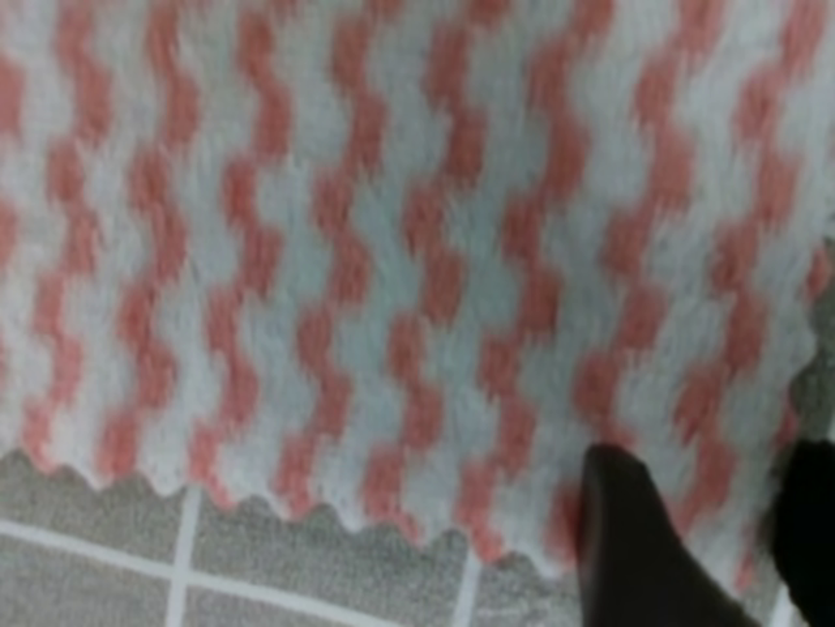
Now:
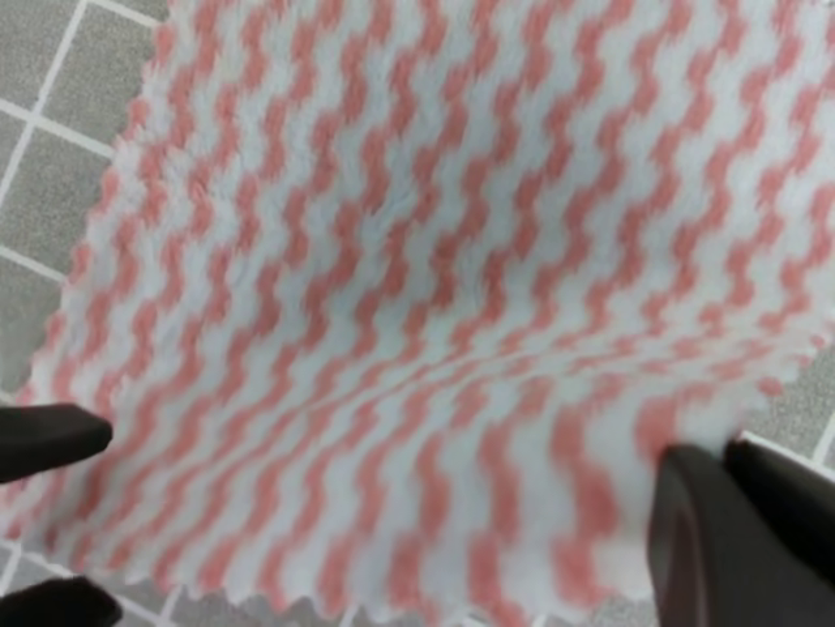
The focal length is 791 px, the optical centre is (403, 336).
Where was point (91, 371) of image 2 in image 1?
out of view
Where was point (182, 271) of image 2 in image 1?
out of view
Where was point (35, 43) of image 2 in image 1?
out of view
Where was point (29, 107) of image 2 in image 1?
out of view
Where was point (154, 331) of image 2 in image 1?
out of view
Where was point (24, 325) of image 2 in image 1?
out of view
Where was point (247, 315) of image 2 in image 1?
out of view
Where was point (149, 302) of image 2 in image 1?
out of view
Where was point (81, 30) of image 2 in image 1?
out of view
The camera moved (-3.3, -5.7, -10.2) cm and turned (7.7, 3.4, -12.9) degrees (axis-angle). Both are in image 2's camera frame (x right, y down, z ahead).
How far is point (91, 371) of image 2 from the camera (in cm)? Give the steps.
Match in image 1: out of view, so can't triangulate
Depth by eye ≈ 18.6 cm
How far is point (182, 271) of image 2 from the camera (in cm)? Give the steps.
Match in image 1: out of view, so can't triangulate
Depth by eye ≈ 18.5 cm
